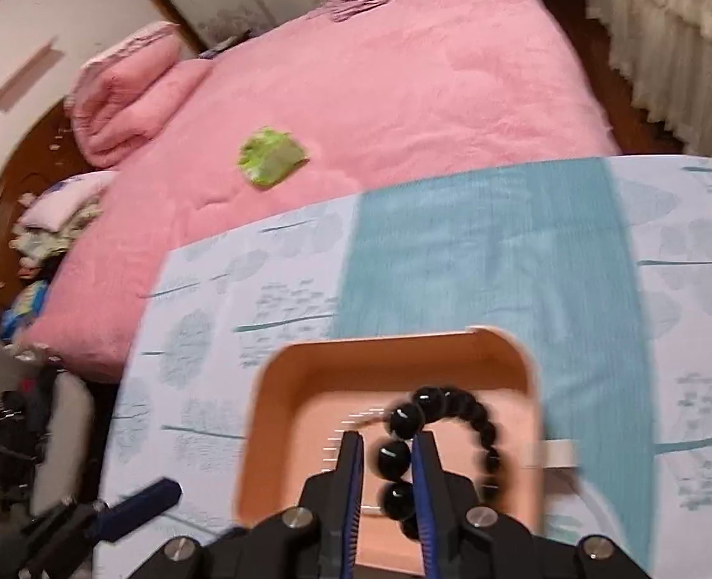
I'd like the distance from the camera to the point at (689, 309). 183 mm
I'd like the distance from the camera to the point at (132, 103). 1403 mm
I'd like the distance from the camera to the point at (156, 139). 1385 mm
